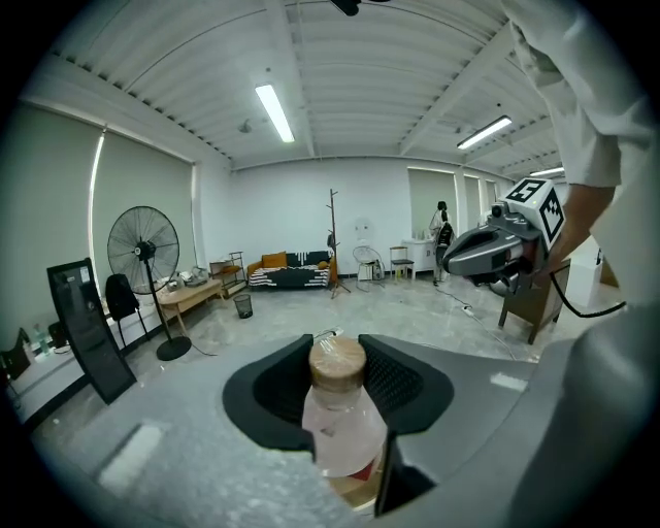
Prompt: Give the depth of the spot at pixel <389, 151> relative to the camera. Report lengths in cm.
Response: 291.2 centimetres

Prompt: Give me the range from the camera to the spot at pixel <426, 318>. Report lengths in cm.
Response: 161.3 centimetres

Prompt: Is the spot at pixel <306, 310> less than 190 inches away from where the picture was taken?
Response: Yes

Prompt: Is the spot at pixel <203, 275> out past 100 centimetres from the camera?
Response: Yes

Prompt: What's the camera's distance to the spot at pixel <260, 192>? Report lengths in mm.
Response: 3119 millimetres

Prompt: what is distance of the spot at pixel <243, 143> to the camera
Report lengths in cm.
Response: 234.3 centimetres

